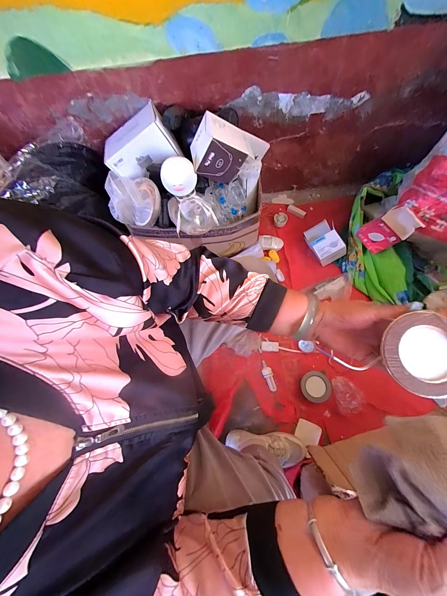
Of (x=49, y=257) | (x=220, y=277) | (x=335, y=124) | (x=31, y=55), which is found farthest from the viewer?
(x=335, y=124)

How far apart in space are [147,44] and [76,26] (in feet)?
0.535

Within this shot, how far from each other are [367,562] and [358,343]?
0.712 ft

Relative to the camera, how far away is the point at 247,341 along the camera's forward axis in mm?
795

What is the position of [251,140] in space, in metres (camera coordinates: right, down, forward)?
(0.080, -0.456, 0.663)

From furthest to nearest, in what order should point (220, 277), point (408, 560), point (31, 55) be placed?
point (31, 55) > point (220, 277) > point (408, 560)

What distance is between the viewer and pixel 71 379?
0.556 feet

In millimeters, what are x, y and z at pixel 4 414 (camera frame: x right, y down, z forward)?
(-130, 69, 136)

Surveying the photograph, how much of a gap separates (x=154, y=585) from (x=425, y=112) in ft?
4.167

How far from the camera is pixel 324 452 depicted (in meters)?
0.547

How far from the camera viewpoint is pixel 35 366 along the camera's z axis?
0.156 meters

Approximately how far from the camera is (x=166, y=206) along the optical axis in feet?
2.206

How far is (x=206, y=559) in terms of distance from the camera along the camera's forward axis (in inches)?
9.60

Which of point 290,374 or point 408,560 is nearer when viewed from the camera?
point 408,560

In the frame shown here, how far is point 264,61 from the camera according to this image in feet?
1.978

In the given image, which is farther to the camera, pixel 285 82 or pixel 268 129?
pixel 268 129

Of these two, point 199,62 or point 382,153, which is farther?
point 382,153

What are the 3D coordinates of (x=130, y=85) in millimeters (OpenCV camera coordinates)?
(-269, -612, 658)

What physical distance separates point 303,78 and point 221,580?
1.014 metres

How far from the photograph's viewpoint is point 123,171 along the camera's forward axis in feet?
2.323

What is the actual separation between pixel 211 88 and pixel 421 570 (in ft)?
3.198

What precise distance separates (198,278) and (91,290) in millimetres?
165

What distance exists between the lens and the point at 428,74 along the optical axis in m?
0.671
